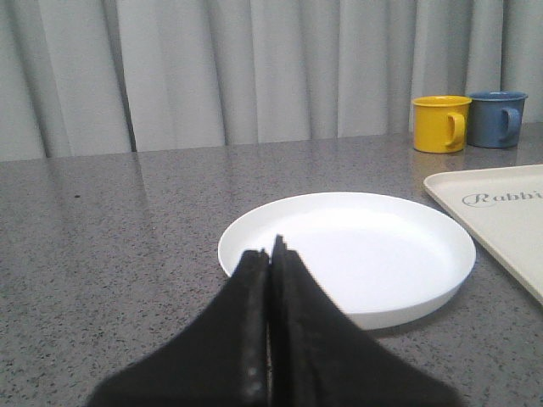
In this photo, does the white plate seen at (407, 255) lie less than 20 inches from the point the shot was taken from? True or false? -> true
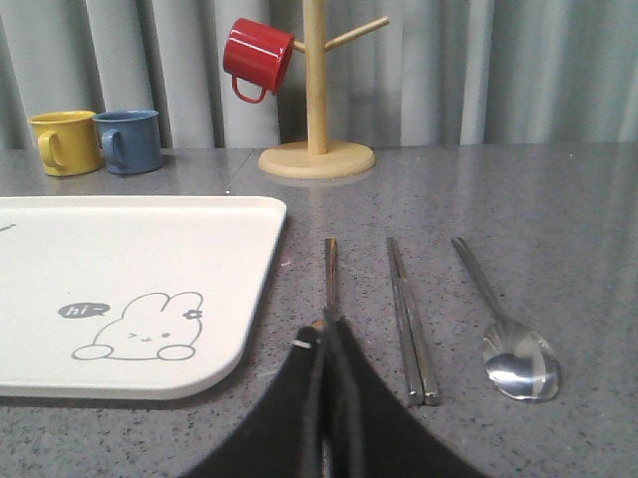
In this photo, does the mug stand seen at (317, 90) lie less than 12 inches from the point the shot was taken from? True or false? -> false
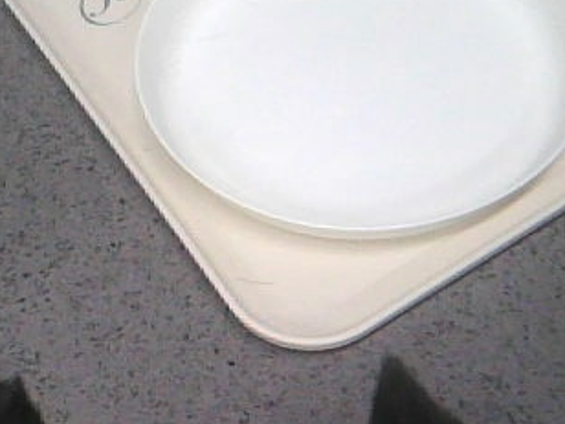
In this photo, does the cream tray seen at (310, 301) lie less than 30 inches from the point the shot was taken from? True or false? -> true
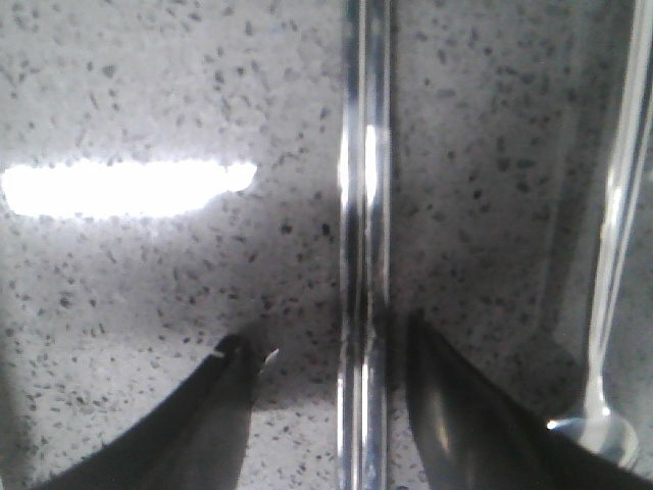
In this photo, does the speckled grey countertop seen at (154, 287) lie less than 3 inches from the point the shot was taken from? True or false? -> false
